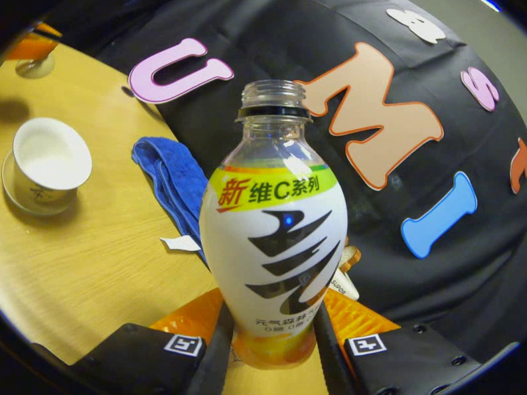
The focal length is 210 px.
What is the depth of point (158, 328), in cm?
6.5
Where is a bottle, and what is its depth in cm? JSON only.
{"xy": [274, 207], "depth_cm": 6.1}
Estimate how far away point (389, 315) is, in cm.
49.3
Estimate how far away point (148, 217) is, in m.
0.266
